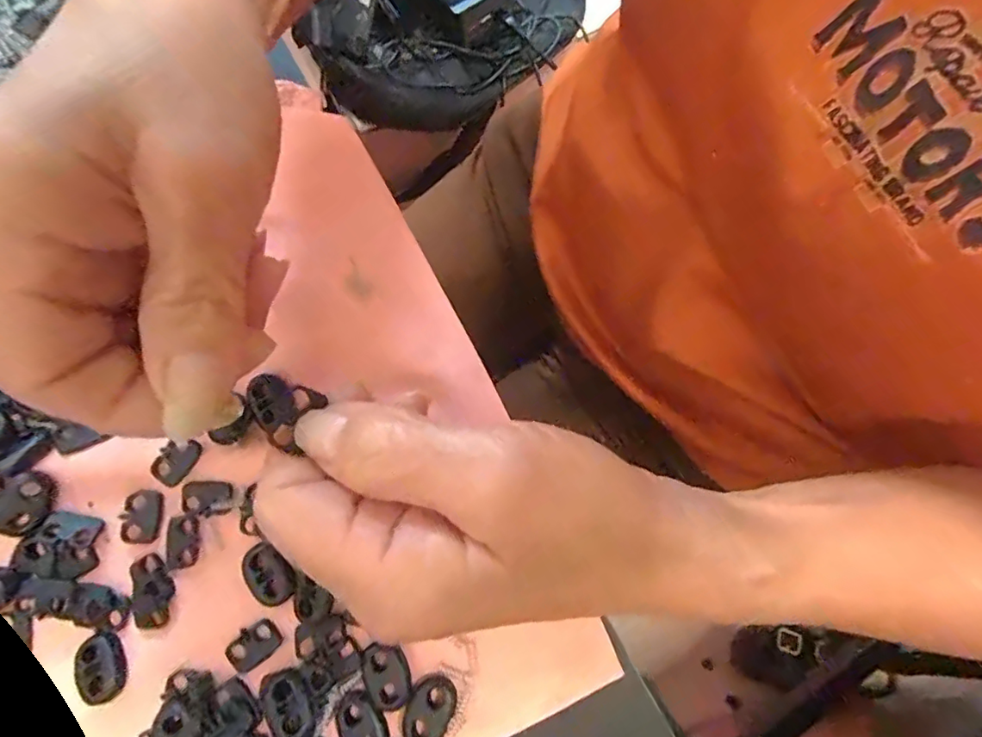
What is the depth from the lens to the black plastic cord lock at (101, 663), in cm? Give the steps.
Edges: (100, 630), (100, 704)
Real size across the line of sight ~ 2.5 cm
Apparent size = 704 - 630 = 74 px
Focal length ~ 540 px
Distance = focal length * real size / apparent size = 540 * 2.5 / 74 = 18.2 cm
